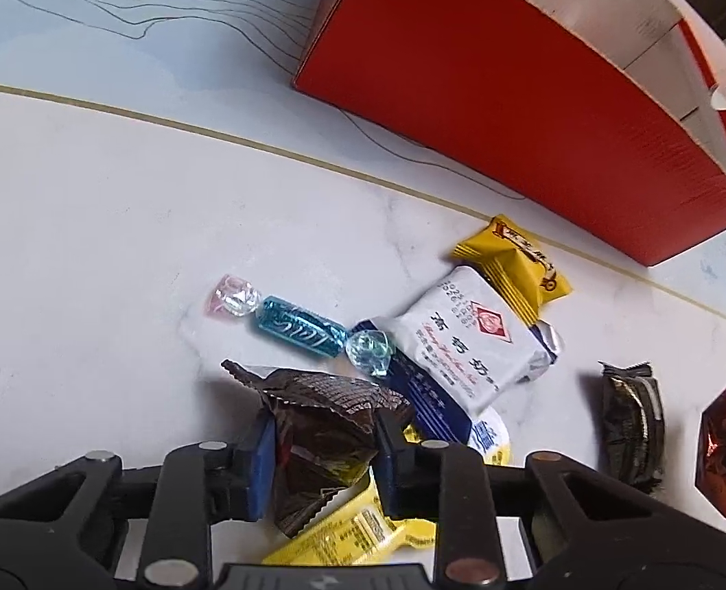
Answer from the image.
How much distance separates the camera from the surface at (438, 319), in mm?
about 211 mm
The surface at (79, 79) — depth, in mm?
about 194 mm
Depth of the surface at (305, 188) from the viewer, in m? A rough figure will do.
about 0.23 m
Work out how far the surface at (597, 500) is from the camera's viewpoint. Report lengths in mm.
about 82 mm
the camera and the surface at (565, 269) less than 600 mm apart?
yes
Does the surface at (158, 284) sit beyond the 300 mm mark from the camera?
no
